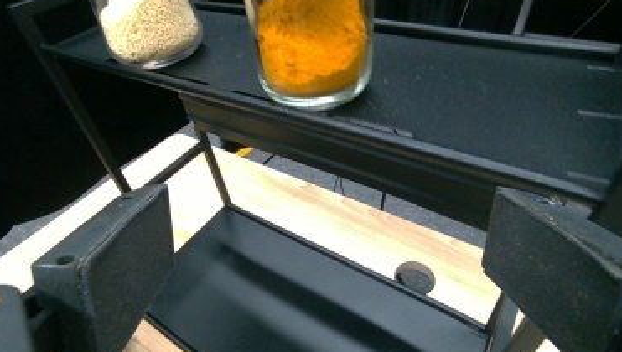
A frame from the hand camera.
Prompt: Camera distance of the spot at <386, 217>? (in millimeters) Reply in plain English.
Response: Roughly 510 mm.

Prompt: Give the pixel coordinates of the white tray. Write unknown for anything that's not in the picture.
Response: unknown

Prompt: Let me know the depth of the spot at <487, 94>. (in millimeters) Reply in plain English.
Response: It's about 181 mm away.

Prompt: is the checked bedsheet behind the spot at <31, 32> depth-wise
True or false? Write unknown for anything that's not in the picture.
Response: unknown

